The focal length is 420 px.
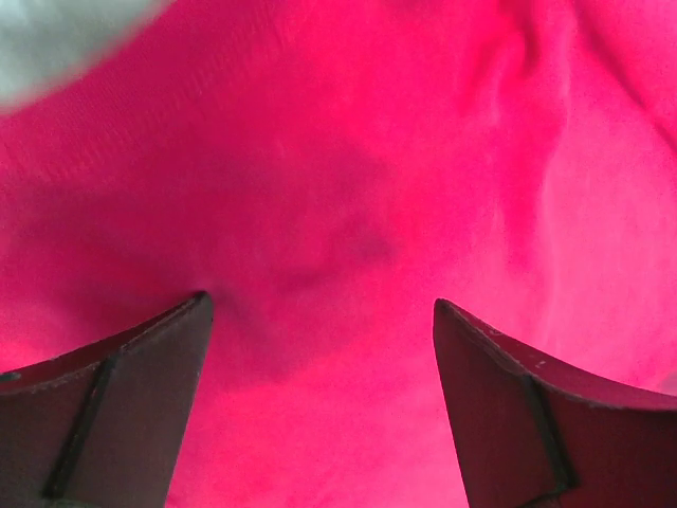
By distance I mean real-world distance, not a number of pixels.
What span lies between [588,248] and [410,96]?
16.4 centimetres

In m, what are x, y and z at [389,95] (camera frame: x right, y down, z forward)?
(0.018, -0.056, 0.144)

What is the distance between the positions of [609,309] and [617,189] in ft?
0.346

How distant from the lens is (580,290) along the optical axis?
0.858 ft

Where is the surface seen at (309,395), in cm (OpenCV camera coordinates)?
(-1.3, 6.6, 19.6)

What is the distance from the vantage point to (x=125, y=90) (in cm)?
11.0

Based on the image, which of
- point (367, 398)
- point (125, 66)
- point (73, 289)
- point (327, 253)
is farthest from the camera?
point (367, 398)

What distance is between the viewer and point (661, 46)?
0.187 meters

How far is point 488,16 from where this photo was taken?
0.146 meters

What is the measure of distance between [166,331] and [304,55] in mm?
91

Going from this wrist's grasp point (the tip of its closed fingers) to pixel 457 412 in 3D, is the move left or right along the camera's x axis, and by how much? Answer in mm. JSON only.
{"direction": "right", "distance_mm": 41}

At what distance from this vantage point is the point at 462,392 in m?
0.114

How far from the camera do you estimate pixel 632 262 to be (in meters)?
0.275

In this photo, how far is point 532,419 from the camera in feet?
0.238

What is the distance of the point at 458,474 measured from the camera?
296 millimetres

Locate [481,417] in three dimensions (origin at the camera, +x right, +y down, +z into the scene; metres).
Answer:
(0.035, 0.038, 0.098)

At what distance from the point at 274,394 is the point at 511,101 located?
162mm

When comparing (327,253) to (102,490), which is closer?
(102,490)

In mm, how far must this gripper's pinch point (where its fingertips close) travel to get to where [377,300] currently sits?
41

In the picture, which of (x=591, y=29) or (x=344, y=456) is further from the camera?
(x=344, y=456)

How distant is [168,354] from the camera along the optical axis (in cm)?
11.3

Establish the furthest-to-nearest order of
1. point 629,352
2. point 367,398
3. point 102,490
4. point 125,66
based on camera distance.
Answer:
point 629,352, point 367,398, point 125,66, point 102,490

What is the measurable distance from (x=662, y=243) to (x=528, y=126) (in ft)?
0.589

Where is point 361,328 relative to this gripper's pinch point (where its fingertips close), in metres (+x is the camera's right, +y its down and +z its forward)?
(0.017, 0.014, 0.036)

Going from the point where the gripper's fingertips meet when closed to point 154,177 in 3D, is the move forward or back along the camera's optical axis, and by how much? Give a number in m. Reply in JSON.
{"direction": "back", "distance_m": 0.025}

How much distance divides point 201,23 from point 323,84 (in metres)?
0.040

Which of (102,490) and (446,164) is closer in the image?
(102,490)
